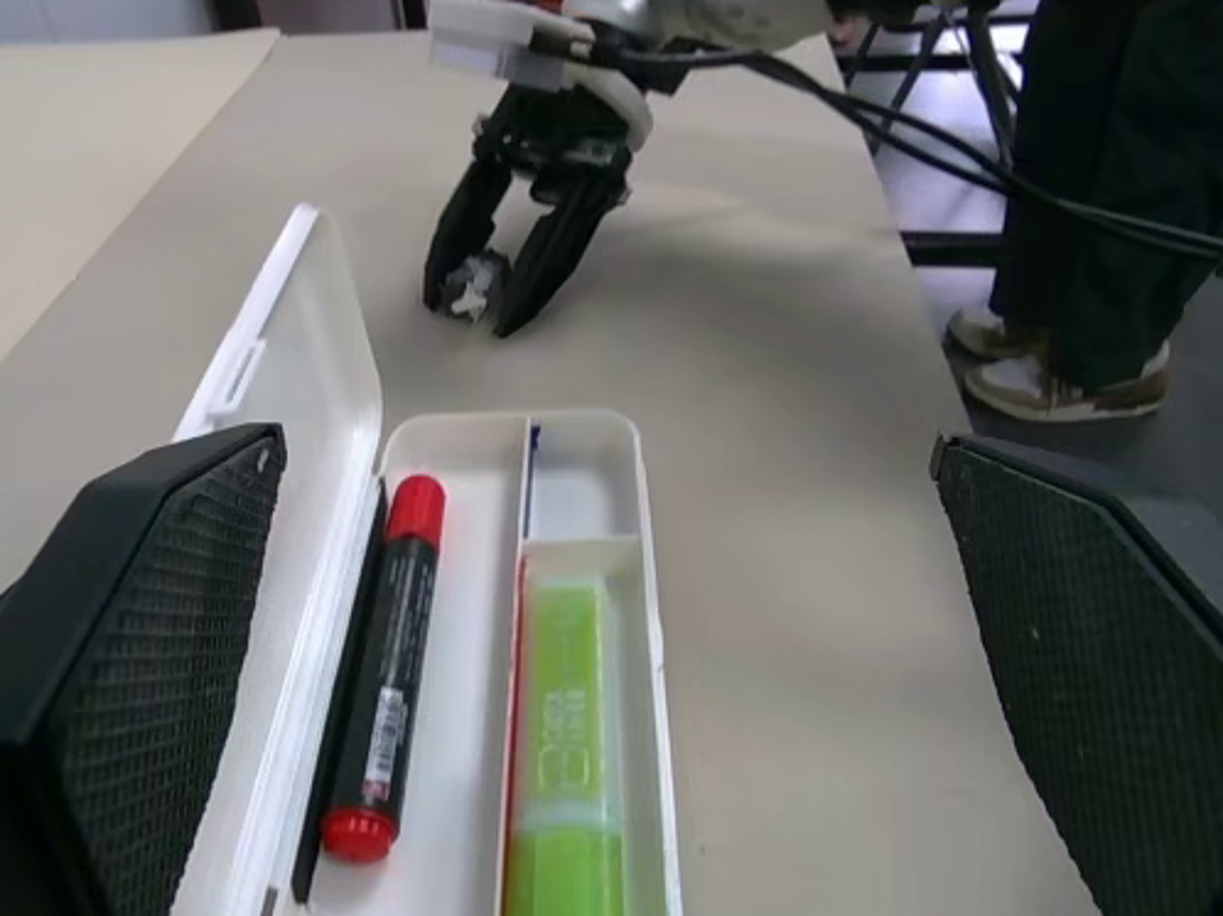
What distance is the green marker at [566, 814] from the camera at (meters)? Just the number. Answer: 0.223
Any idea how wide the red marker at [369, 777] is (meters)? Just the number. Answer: 0.016
